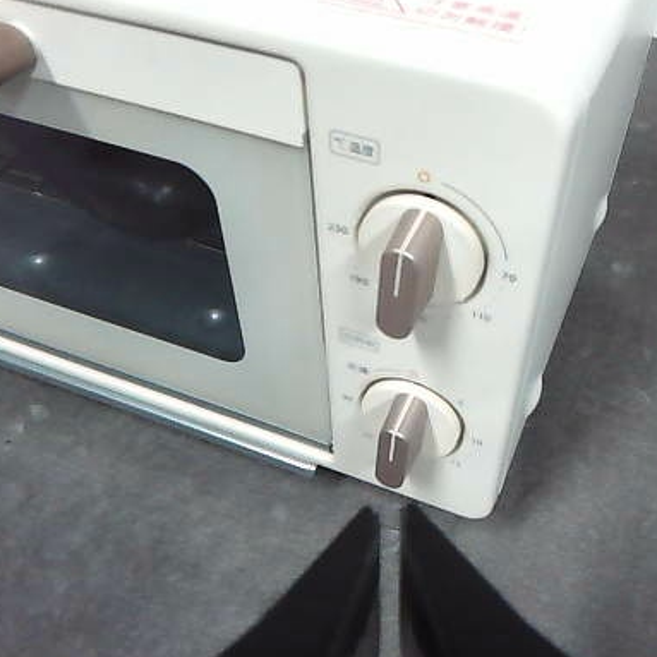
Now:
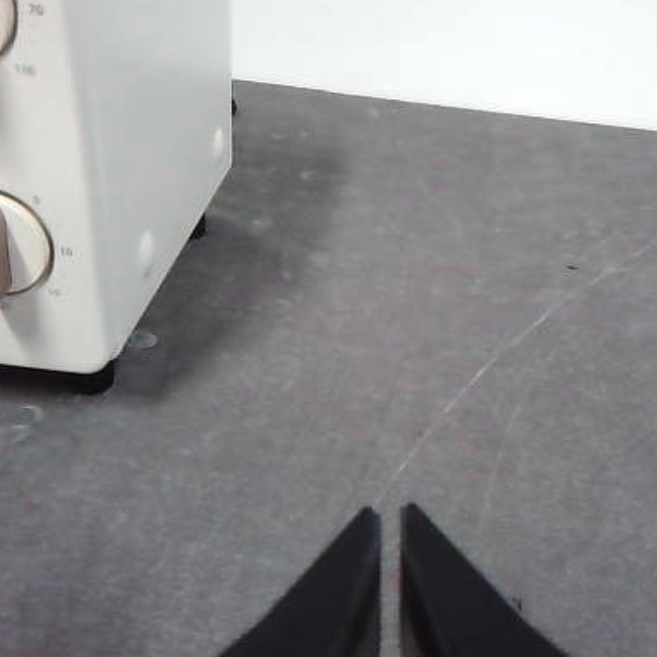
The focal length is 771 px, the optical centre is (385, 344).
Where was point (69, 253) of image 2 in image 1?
[479, 443]
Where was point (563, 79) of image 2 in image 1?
out of view
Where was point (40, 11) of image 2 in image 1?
[513, 279]
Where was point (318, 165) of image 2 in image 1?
out of view
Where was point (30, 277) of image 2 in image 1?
[437, 451]
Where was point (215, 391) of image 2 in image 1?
[573, 519]
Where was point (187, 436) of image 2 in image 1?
[547, 577]
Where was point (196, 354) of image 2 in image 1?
[554, 461]
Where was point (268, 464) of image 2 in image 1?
[627, 632]
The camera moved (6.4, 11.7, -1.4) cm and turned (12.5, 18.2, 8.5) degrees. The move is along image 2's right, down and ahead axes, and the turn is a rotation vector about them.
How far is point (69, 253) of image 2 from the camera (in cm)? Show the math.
Match in image 1: (479, 443)
Lens distortion: small
Without the rotation = (479, 443) rotated by (-12.5, -18.2, -8.5) degrees = (258, 627)
Parallax in y = 627 - 253 = 374 px
Pixels from centre = 627 - 344 = 283 px
Depth = (focal length * move down - pixels from centre * move ahead) / parallax = (771 * 11.7 - 283 * (-1.4)) / 374 = (9020.7 - (-396.2)) / 374 = 9416.9 / 374 = 25.2 cm
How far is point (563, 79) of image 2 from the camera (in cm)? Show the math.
Match in image 1: out of view, so can't triangulate
Depth ≈ 67.1 cm
